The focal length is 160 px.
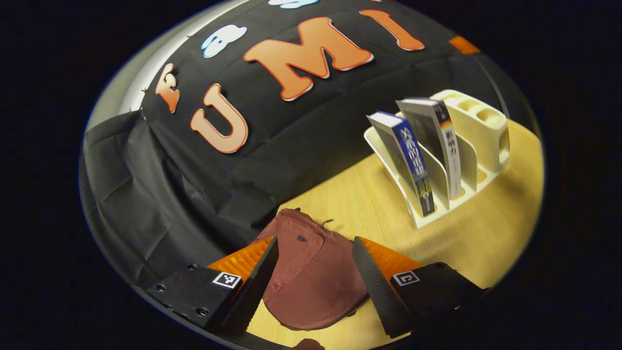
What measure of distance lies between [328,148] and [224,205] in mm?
652

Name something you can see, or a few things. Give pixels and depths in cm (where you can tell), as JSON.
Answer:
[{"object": "bag", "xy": [311, 277], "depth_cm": 27.3}, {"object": "rack", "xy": [481, 131]}, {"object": "table", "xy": [485, 234]}]

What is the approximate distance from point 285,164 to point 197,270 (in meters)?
0.617

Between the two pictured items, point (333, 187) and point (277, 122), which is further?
point (333, 187)

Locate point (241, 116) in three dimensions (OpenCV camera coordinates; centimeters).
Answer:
(-26.5, -26.7, 51.2)

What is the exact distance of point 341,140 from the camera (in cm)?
58.7

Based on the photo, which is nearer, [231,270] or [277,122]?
[231,270]

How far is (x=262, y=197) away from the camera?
2.702 feet

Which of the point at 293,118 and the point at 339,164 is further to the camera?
the point at 339,164

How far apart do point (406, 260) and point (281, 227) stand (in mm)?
414

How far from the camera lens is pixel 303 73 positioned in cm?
40.3

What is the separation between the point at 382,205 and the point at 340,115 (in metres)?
0.374

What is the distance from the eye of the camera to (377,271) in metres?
0.079

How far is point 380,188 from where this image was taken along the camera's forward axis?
47.9 cm

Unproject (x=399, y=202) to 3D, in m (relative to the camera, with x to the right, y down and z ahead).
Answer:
(0.248, 0.079, 0.381)

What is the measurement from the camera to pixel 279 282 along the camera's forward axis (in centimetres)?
29.1

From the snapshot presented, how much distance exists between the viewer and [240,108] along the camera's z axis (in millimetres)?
489

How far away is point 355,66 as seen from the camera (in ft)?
1.235
